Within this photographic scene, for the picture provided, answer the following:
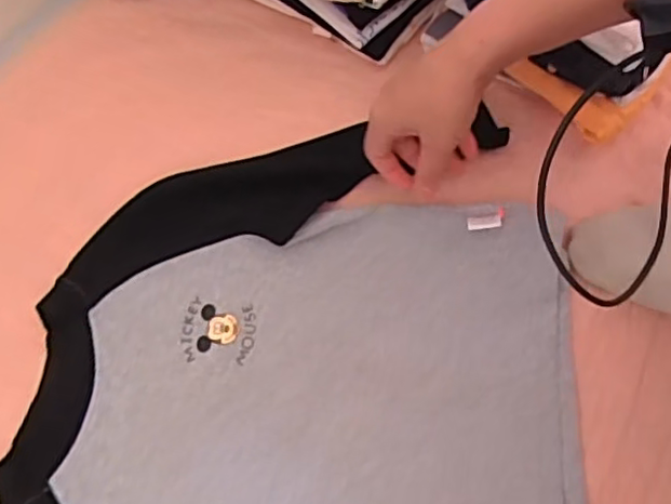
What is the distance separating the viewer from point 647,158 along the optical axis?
556mm

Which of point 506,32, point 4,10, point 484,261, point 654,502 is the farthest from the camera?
point 4,10

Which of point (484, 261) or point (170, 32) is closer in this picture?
point (484, 261)

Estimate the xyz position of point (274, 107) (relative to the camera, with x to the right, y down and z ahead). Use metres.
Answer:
(-0.051, -0.128, 0.608)

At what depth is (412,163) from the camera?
53.6 centimetres

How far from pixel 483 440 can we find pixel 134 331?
26.3cm

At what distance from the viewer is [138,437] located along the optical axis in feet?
1.686

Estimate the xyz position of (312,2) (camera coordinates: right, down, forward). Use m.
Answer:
(-0.019, -0.215, 0.584)

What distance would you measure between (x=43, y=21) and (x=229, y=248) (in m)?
0.280

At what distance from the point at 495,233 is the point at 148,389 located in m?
0.278

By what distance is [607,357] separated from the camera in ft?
1.657

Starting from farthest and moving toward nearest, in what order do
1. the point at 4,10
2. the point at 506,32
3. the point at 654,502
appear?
the point at 4,10 → the point at 654,502 → the point at 506,32

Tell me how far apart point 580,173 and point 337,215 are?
0.678ft

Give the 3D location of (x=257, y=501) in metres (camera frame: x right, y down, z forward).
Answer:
(-0.048, 0.161, 0.491)

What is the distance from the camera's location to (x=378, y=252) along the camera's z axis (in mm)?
544

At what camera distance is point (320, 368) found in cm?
52.2

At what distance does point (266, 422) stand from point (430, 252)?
0.559 feet

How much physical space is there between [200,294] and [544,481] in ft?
0.912

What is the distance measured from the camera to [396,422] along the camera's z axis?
502 millimetres

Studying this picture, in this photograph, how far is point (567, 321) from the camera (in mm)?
514

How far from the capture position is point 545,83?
541 mm

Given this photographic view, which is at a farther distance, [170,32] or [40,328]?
[170,32]

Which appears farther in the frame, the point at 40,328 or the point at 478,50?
the point at 40,328
